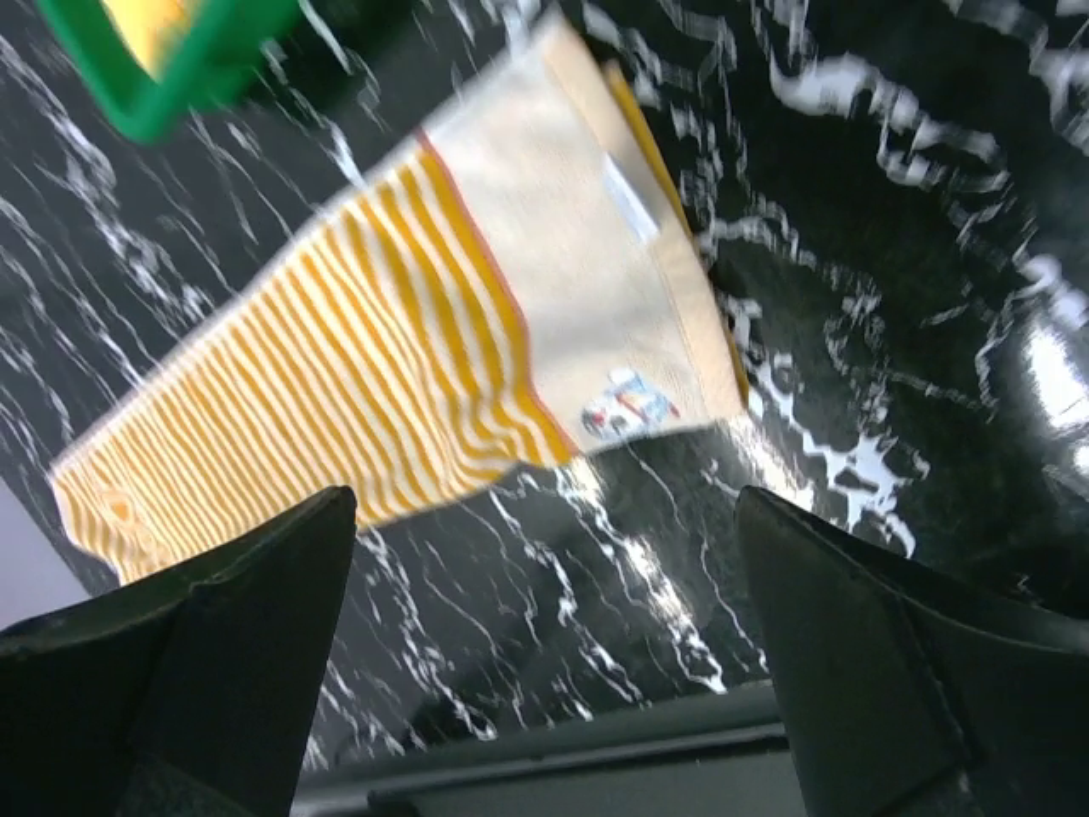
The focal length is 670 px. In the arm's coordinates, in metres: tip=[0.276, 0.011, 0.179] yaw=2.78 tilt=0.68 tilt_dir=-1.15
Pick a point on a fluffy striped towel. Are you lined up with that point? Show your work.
Fluffy striped towel: at (494, 307)
Where the gripper would land, going straight down: (725, 338)
Gap right in the picture ≈ -0.119 m
Gap up in the picture ≈ -0.004 m
Picture right, in the arm's axes = (cos(yaw), sin(yaw)) = (cos(2.78), sin(2.78)) = (-0.935, 0.354)
Picture up, in the arm's axes = (-sin(yaw), cos(yaw)) = (-0.354, -0.935)
Move = gap right · picture right + gap up · picture up = -0.119 · (-0.935, 0.354) + (-0.004) · (-0.354, -0.935) = (0.113, -0.038) m
Goal = tip + move = (0.276, 0.011) + (0.113, -0.038) = (0.389, -0.027) m
Length of the move = √(0.113² + (-0.038)²) = 0.119 m
Lined up (within 0.02 m)? 0.119 ≥ 0.02, so no
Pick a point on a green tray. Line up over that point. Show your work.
Green tray: at (210, 68)
Where the gripper would land, going straight down: (725, 338)
Gap right in the picture ≈ -0.256 m
Gap up in the picture ≈ 0.106 m
Picture right, in the arm's axes = (cos(yaw), sin(yaw)) = (cos(2.78), sin(2.78)) = (-0.935, 0.354)
Picture up, in the arm's axes = (-sin(yaw), cos(yaw)) = (-0.354, -0.935)
Move = gap right · picture right + gap up · picture up = -0.256 · (-0.935, 0.354) + 0.106 · (-0.354, -0.935) = (0.202, -0.190) m
Goal = tip + move = (0.276, 0.011) + (0.202, -0.190) = (0.478, -0.179) m
Length of the move = √(0.202² + (-0.190)²) = 0.277 m
Lined up already (within 0.02 m)? 0.277 ≥ 0.02, so no
